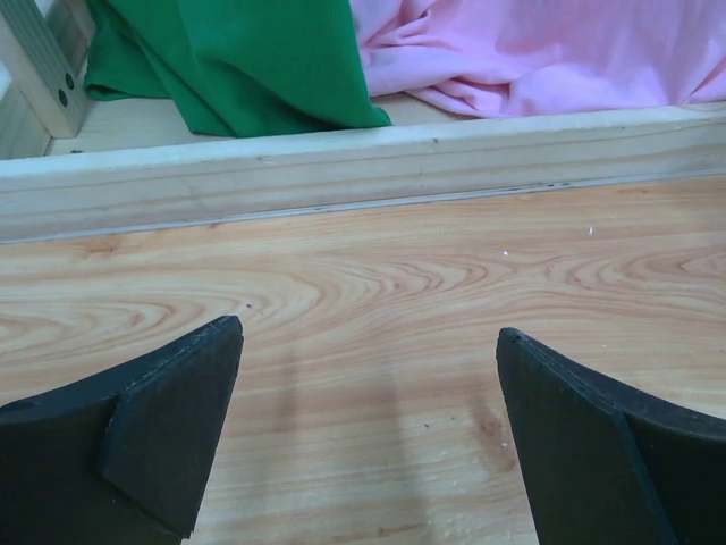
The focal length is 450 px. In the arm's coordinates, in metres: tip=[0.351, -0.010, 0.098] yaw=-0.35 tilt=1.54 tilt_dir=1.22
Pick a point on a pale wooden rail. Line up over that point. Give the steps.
Pale wooden rail: pixel (342, 159)
Where the gripper would land: (367, 422)
Offset right in the image ≈ -0.018 m
Offset up in the image ≈ 0.140 m
Image right, in the arm's axes = (cos(yaw), sin(yaw)) = (cos(-0.35), sin(-0.35)) = (0.939, -0.343)
Image up, in the arm's axes = (-sin(yaw), cos(yaw)) = (0.343, 0.939)
Move = offset right · image right + offset up · image up = -0.018 · (0.939, -0.343) + 0.140 · (0.343, 0.939) = (0.031, 0.138) m
Target = tip + move = (0.351, -0.010) + (0.031, 0.138) = (0.382, 0.128) m
Distance to move = √(0.031² + 0.138²) = 0.141 m
Already lined up (within 0.02 m)? 0.141 ≥ 0.02, so no
